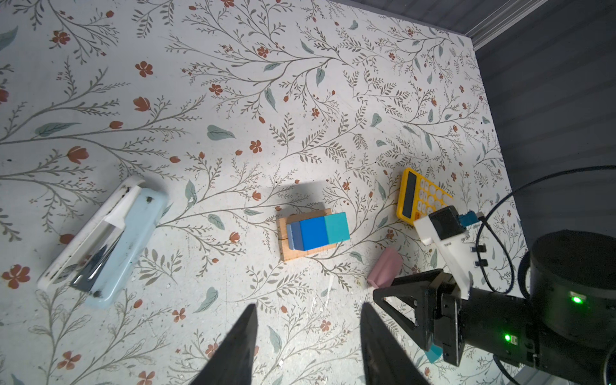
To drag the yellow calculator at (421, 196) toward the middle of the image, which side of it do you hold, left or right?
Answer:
Left.
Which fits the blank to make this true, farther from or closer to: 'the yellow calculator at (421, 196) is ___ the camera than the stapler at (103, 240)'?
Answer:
Farther from.
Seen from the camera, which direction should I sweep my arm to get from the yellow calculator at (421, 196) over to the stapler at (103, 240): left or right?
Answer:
Left.
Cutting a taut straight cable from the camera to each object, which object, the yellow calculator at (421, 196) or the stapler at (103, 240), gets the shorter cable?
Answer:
The stapler.
